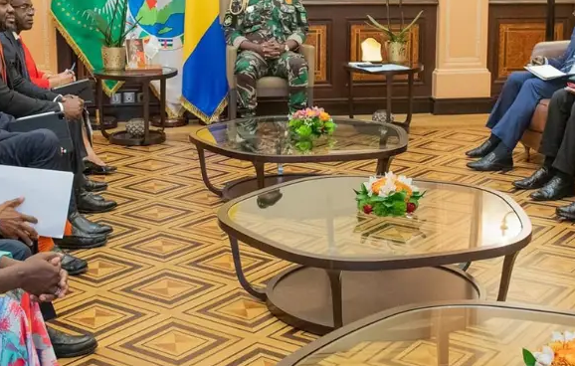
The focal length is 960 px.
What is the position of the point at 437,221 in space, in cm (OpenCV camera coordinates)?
(57, 14, 363)

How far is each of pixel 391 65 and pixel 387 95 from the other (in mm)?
328

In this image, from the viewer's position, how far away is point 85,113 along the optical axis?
577 cm

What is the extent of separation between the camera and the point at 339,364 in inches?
94.1

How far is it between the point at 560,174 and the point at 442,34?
2710mm

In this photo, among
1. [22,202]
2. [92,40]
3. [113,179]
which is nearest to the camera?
[22,202]

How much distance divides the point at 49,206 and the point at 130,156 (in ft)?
11.5

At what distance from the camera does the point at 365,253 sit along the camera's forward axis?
3.27m

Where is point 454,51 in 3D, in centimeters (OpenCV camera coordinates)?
(139, -110, 793)

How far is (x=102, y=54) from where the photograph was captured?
6.85 meters

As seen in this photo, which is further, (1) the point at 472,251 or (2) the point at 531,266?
(2) the point at 531,266

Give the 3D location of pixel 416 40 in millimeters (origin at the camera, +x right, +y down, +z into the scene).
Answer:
(1077, -1195, 7944)

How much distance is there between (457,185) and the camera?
4105mm

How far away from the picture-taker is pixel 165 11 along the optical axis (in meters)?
7.35

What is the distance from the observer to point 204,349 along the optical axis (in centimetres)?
347

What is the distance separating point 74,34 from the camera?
7233 millimetres

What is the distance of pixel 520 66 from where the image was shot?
8.21 meters

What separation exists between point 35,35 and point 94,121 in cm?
82

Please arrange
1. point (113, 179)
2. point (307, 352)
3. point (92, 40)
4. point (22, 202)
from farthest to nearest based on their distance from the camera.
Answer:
point (92, 40), point (113, 179), point (22, 202), point (307, 352)

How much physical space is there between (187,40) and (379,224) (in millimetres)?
4133

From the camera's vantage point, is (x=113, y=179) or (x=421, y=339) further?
(x=113, y=179)

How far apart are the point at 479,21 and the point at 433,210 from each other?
449 centimetres
